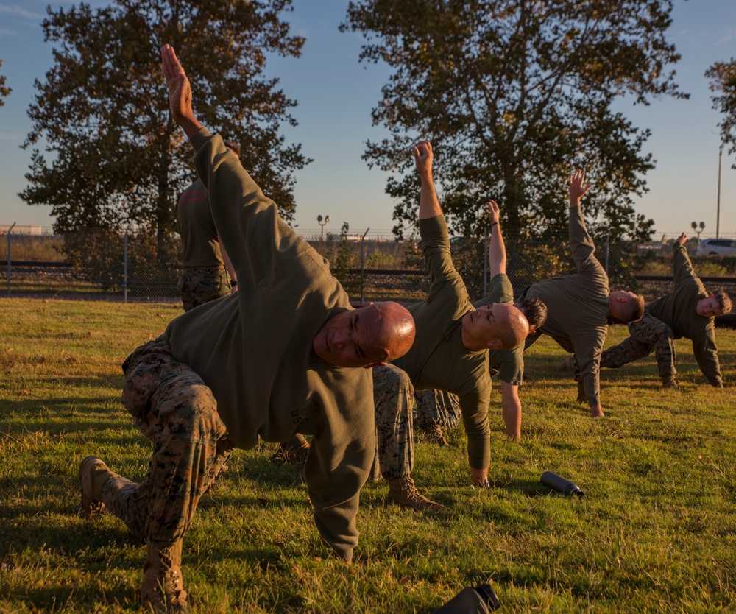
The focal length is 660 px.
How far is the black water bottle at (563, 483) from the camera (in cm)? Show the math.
Edges: (541, 475), (583, 495)
Real size ≈ 33.8 cm
Size in the image = √((583 − 541)² + (495 − 475)²) = 47 px
Depth = focal length × real size / size in the image = 660 × 33.8 / 47 = 474.6 cm
